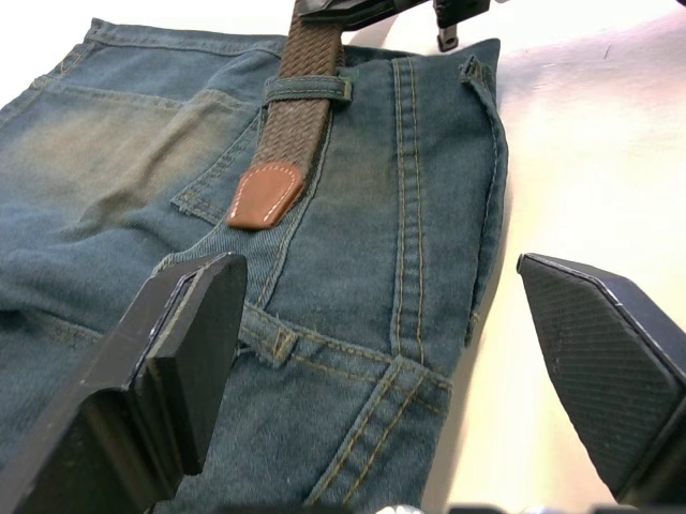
1. What's the z-distance of the denim shorts @ (354, 268) from the camera? Report lengths in meters.
0.165m
2. What is the Euclidean distance between the denim shorts @ (354, 268) and point (409, 301)? Report lengths in meters.
0.026m
3. From the camera, how far is the braided belt @ (299, 119)? Report lengths in meters.
0.213m
4. I need to know which is nearer the camera, point (430, 278) or point (640, 343).
Point (640, 343)
5. Who's farther from the camera here, point (427, 208) or point (409, 301)?
Point (427, 208)
6. Point (373, 57): more than 0.53m from the lens or not?
No
7. How far off is point (46, 393) from whoever took this picture? Report lengths in meters.
0.152m
